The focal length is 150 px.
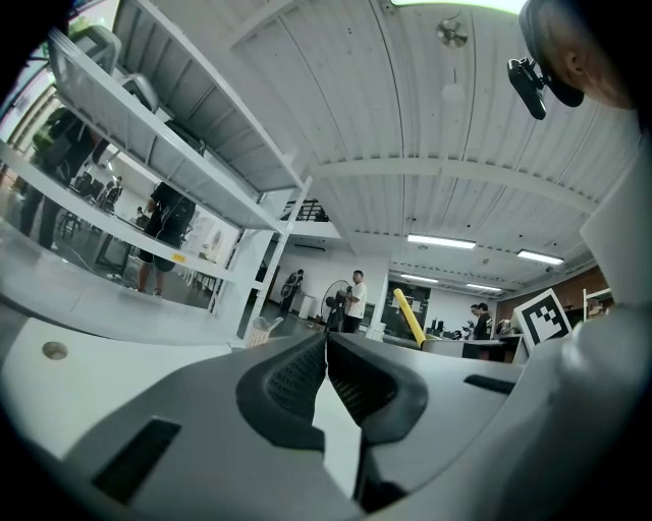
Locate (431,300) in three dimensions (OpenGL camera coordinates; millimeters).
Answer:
(4003, -1641, -5038)

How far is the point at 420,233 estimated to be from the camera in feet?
10.29

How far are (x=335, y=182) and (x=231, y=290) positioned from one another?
91.09 inches

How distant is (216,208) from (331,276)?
4261 millimetres

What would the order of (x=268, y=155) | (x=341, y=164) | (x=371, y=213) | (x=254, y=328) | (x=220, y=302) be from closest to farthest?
(x=254, y=328), (x=268, y=155), (x=220, y=302), (x=341, y=164), (x=371, y=213)

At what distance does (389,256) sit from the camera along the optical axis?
4.90 meters

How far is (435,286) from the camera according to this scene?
199.87 inches

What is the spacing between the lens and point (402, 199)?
7.952 ft

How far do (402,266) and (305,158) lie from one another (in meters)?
4.69

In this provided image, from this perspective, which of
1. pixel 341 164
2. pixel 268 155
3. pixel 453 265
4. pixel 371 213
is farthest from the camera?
pixel 453 265

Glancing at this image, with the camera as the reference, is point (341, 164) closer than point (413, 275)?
Yes

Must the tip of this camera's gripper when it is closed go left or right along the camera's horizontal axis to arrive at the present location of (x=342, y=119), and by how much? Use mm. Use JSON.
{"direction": "right", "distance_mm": 203}

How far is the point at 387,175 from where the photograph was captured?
2.07 metres

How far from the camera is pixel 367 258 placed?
4.99m

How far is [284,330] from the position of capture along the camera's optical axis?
279.8 centimetres

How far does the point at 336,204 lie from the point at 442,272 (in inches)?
172.81

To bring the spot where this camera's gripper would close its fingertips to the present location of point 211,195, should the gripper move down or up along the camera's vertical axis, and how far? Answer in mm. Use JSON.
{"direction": "up", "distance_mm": 474}

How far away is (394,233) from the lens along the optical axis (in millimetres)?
3527

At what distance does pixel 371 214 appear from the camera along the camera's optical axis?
3.13 m

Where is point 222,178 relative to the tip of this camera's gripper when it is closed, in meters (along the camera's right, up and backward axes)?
(-0.536, 0.461, -0.552)

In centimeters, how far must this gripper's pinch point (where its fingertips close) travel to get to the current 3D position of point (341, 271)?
498.7

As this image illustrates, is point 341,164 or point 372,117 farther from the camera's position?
point 341,164

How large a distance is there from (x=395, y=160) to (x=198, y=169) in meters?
2.09

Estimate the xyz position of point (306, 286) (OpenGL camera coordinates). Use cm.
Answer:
(-64.1, -99.6, -517.0)

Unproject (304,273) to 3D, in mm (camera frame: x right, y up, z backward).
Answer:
(-729, -559, -5334)

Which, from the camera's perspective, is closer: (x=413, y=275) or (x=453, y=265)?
(x=453, y=265)

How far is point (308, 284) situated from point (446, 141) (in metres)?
4.93
